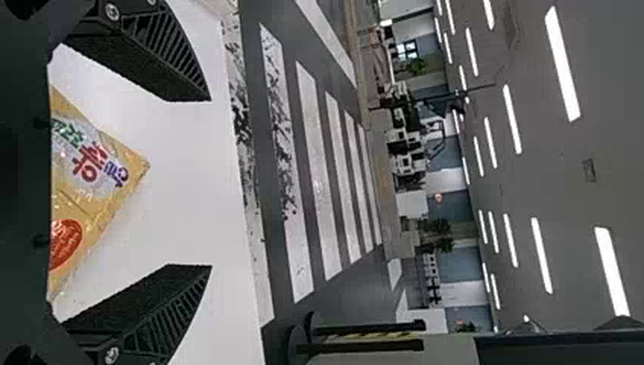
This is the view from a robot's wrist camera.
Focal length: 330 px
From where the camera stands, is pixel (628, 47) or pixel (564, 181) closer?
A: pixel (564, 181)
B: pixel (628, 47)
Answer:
B
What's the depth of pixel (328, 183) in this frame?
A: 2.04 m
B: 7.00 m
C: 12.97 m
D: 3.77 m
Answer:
D
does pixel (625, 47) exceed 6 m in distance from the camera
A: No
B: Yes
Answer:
A
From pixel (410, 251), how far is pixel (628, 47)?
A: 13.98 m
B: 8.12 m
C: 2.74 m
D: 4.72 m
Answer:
D
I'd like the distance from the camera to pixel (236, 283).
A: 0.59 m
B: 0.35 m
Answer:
A
